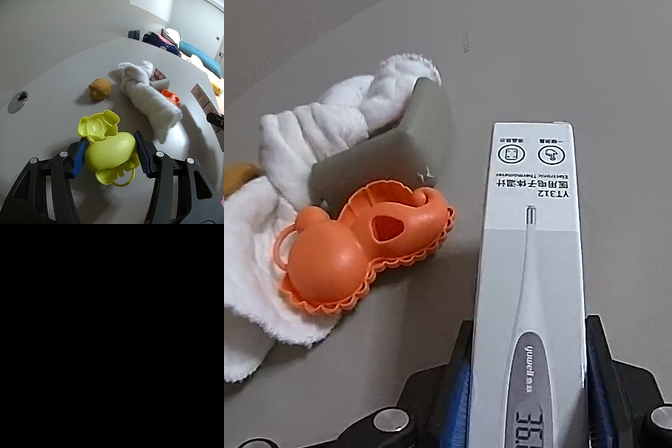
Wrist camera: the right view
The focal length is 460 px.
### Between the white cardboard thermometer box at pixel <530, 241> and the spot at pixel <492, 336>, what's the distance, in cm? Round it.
3 centimetres

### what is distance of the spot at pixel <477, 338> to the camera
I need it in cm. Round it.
10 centimetres

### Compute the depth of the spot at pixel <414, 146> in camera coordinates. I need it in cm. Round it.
20 centimetres

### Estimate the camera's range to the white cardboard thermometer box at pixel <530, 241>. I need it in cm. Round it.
12 centimetres

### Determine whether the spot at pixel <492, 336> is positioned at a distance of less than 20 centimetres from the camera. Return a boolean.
true

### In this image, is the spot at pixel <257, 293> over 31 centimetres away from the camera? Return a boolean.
false

